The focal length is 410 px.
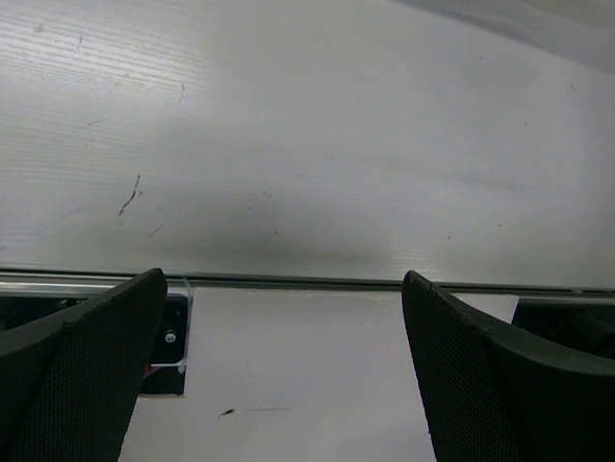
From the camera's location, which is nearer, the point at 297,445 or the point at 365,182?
the point at 365,182

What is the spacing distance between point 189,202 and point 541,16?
411 millimetres

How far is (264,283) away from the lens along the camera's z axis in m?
0.420

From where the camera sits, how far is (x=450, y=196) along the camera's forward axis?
1.500 feet

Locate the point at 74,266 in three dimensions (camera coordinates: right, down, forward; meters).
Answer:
(-0.210, 0.032, 0.360)

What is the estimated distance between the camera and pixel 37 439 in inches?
2.98

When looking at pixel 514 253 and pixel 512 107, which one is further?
pixel 514 253

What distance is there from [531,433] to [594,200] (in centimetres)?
57.3

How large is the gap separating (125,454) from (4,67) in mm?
386

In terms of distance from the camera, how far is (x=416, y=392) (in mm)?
521

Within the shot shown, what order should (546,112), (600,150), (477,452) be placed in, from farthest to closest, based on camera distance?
(600,150)
(546,112)
(477,452)

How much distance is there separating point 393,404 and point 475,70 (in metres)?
0.401

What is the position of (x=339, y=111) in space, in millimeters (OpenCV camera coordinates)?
(31, -115, 393)

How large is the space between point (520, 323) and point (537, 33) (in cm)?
34.7

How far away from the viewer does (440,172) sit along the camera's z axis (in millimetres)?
446

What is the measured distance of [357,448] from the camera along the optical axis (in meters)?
0.520

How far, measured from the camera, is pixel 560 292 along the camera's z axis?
55.7 cm

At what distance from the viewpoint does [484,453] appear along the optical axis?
0.082 m

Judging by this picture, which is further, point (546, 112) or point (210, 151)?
point (546, 112)

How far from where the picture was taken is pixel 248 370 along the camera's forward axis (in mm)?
439

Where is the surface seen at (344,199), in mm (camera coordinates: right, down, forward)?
(38, -33, 420)

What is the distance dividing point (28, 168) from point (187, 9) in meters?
0.185

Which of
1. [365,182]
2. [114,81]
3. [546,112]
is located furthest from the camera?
[546,112]
